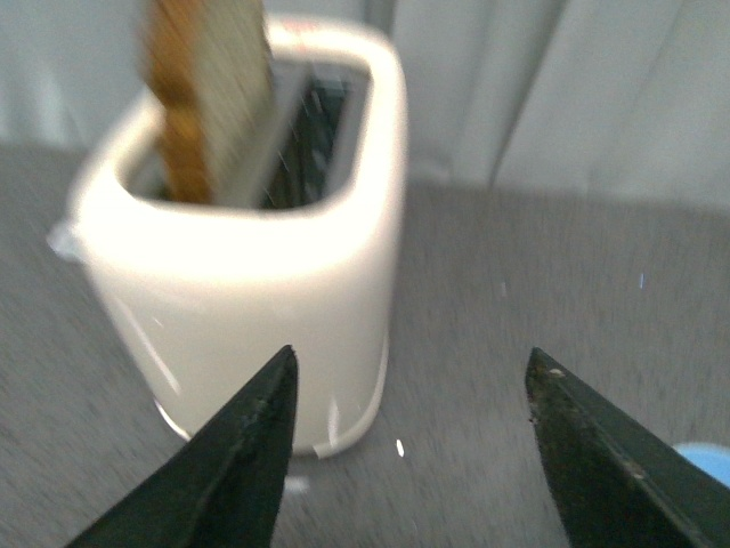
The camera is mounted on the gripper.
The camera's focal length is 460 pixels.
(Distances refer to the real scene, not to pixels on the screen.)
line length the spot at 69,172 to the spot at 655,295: 55.3 centimeters
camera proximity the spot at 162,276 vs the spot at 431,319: the spot at 162,276
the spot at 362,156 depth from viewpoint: 18.7 centimeters
